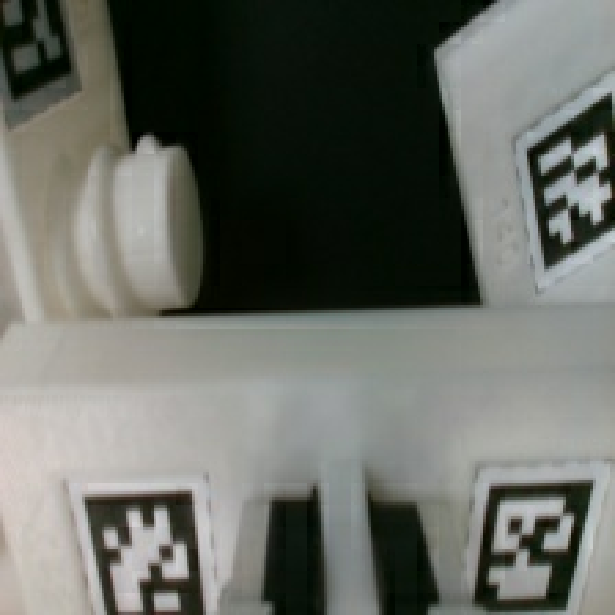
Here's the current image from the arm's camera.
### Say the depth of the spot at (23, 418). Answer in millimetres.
about 68 millimetres

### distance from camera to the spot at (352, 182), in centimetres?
about 12.1 centimetres

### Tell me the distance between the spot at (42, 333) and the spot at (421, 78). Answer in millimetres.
about 92 millimetres

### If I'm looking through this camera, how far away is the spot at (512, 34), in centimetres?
about 9.9 centimetres

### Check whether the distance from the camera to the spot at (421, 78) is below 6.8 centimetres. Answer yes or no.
no

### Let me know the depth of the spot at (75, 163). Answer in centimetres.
about 9.4 centimetres

